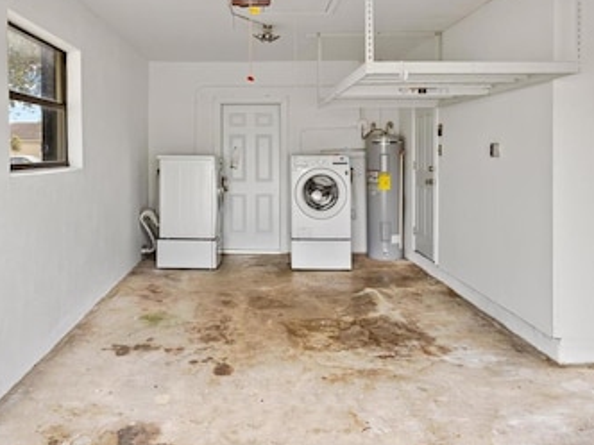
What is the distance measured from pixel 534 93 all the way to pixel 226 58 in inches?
153

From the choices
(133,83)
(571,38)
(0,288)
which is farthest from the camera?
(133,83)

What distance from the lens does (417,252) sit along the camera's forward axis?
22.4 feet

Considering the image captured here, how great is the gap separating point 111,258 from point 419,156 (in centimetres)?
356

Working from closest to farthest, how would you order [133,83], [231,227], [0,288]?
[0,288], [133,83], [231,227]

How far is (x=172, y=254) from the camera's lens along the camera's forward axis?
21.0ft

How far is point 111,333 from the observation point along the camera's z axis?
4.10m

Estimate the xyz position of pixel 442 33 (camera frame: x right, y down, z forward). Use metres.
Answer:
(1.34, -1.78, 5.55)

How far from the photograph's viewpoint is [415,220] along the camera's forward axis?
22.5 ft

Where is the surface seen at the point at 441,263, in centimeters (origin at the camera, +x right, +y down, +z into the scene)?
(139, 40, 589)

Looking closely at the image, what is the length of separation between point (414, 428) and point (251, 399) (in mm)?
833

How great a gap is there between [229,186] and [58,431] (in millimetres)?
4933

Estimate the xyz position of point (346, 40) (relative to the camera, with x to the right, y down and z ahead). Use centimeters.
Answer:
(47, -181, 575)

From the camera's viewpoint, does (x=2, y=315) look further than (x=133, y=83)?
No

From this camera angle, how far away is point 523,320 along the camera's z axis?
4.17 metres

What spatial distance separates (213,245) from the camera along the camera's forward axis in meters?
6.45

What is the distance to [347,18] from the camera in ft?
15.8

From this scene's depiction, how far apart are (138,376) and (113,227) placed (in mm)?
2365

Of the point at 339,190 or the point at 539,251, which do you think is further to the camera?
the point at 339,190

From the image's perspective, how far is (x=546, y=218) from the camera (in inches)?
150

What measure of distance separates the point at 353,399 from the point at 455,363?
0.89 meters

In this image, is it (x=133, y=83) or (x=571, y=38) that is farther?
(x=133, y=83)

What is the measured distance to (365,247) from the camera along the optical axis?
753 centimetres
